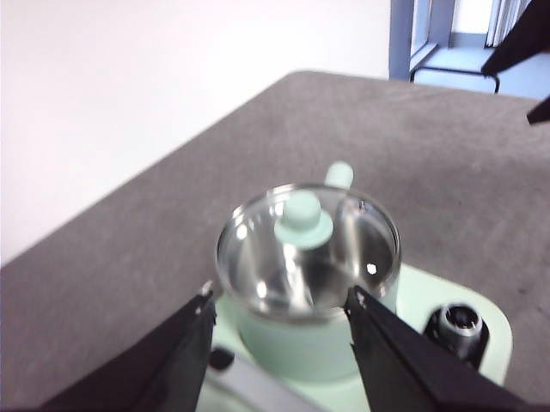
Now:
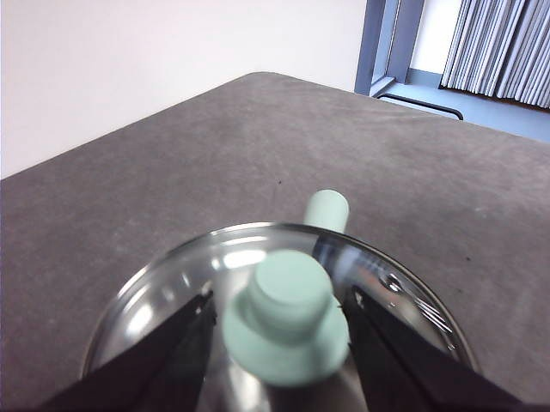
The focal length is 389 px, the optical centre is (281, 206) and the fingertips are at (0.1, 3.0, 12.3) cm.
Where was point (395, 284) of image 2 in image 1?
[363, 209]
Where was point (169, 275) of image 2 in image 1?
[251, 214]
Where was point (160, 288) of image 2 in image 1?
[248, 219]
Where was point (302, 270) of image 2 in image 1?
[307, 199]
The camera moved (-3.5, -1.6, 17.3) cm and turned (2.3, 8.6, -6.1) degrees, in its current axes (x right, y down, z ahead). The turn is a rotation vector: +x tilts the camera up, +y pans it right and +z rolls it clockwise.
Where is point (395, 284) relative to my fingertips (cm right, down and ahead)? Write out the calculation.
In image 1: (363, 209)
Lens distortion: small
Without the rotation = (363, 209) rotated by (-2.3, -8.6, 6.1) degrees = (302, 230)
Disparity in x = 302 - 395 = -93 px
Pixels from centre = 302 - 281 = 21 px
Depth = (focal length * move right - pixels from centre * move ahead) / disparity = (389 * (-3.5) - 21 * 17.3) / (-93) = (-1361.5 - 363.3) / (-93) = -1724.8 / (-93) = 18.5 cm
Right of the camera = (x - centre x) * depth / focal length = (395 - 281) * 18.5 / 389 = 5.4 cm
Down from the camera = (y - centre y) * depth / focal length = (284 - 206) * 18.5 / 389 = 3.7 cm
From the fingertips = (right, down, depth) - fingertips = (5.4, 3.7, 18.5) - (0.1, 3.0, 12.3) = (5.3, 0.7, 6.2) cm
Between the fingers? no
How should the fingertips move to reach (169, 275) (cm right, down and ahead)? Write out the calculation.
In image 1: (251, 214)
Lens distortion: small
Without the rotation = (251, 214) rotated by (-2.3, -8.6, 6.1) degrees = (190, 224)
Disparity in y = 224 - 275 = -51 px
Pixels from centre = 224 - 206 = 18 px
Depth = (focal length * move down - pixels from centre * move ahead) / disparity = (389 * (-1.6) - 18 * 17.3) / (-51) = (-622.4 - 311.4) / (-51) = -933.8 / (-51) = 18.3 cm
Right of the camera = (x - centre x) * depth / focal length = (169 - 281) * 18.3 / 389 = -5.3 cm
Down from the camera = (y - centre y) * depth / focal length = (275 - 206) * 18.3 / 389 = 3.2 cm
From the fingertips = (right, down, depth) - fingertips = (-5.3, 3.2, 18.3) - (0.1, 3.0, 12.3) = (-5.4, 0.2, 6.0) cm
Between the fingers? no
